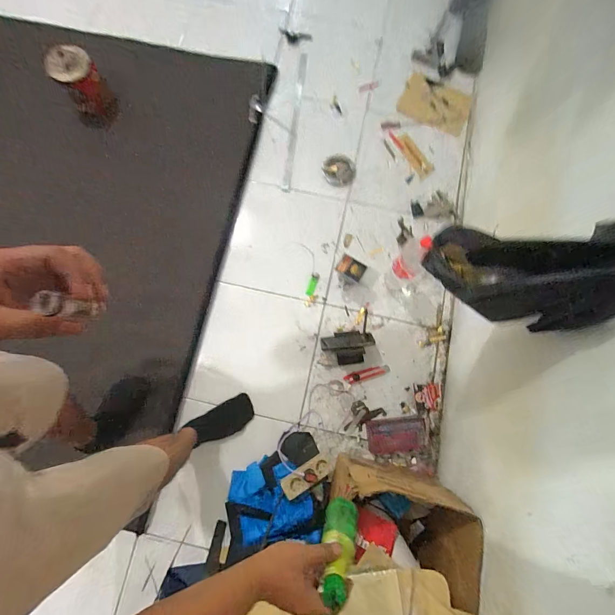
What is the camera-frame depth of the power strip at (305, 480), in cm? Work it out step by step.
Edge pixels: (283, 492), (328, 463)
Actual size parallel to the image plane ≈ 16.0 cm
Apparent size = √((328 - 283)² + (492 - 463)²) = 54 px
Focal length ≈ 320 px
Depth = focal length · actual size / apparent size = 320 · 16.0 / 54 = 94.8 cm
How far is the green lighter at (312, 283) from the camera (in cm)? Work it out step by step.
Edge pixels: (316, 273), (308, 296)
Actual size parallel to the image plane ≈ 8.5 cm
Apparent size = √((316 - 308)² + (296 - 273)²) = 24 px
Depth = focal length · actual size / apparent size = 320 · 8.5 / 24 = 113.3 cm
